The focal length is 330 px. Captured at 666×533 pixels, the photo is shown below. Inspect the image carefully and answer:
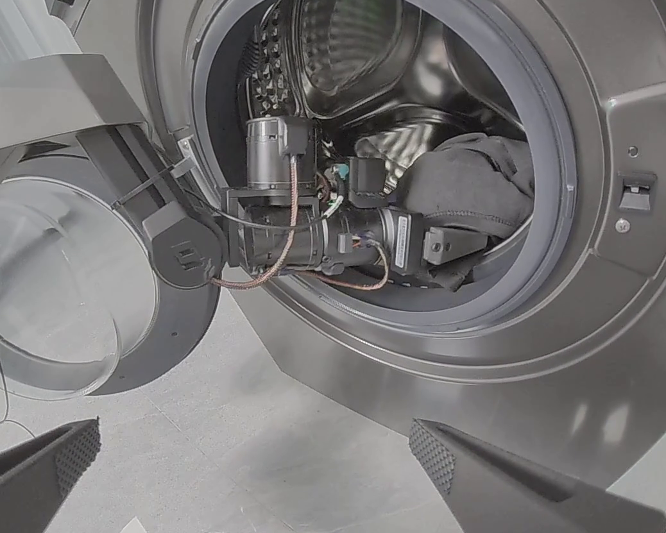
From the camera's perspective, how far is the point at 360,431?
1.860 feet

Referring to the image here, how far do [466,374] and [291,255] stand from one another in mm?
213

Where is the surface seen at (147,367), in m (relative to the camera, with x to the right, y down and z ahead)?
(-0.272, 0.157, 0.436)

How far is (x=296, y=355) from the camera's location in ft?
1.868

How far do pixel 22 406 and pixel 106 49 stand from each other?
4.185 ft

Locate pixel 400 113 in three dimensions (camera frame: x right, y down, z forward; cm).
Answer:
(10.9, -23.0, 48.8)

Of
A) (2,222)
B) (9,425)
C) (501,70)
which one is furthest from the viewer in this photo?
(9,425)

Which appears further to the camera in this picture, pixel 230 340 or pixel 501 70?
pixel 230 340

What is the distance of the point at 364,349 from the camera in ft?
1.344

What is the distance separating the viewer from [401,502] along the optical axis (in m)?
0.454

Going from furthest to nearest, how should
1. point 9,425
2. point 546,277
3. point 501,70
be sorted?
point 9,425, point 546,277, point 501,70

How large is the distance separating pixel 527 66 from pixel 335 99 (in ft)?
1.471

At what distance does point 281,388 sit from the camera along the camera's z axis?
2.232 ft

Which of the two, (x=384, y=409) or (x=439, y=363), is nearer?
(x=439, y=363)

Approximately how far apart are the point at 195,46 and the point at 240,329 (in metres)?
0.746

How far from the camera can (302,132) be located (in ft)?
0.787

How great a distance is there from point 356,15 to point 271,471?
74.7 centimetres

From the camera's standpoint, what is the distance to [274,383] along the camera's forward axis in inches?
27.47

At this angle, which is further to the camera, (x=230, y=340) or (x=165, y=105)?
(x=230, y=340)

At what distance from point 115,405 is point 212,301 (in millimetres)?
631

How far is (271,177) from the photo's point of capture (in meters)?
0.245

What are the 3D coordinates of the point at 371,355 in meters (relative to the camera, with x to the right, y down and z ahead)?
(0.048, 0.107, 0.408)

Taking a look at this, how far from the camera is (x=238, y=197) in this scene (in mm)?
245
